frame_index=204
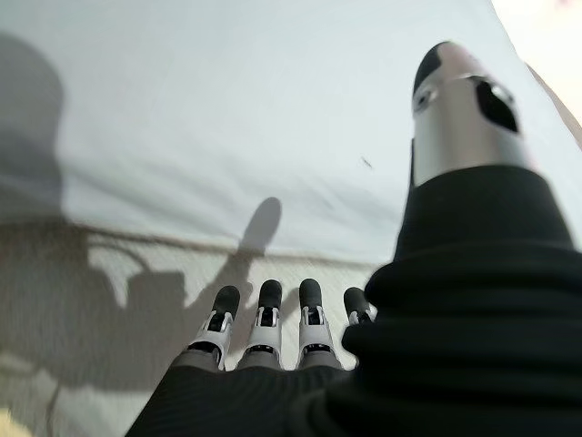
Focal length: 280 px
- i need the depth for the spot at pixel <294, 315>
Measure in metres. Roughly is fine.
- about 0.19 meters
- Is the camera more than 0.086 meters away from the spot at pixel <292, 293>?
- yes
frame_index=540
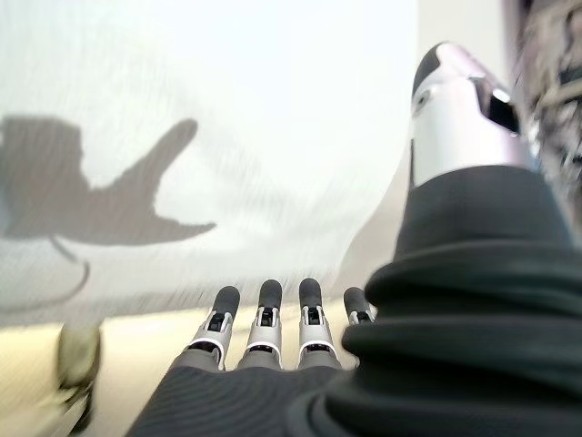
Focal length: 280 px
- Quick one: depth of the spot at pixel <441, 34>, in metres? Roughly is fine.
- about 0.26 meters
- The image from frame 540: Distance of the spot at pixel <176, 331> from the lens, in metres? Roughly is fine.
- about 0.55 meters
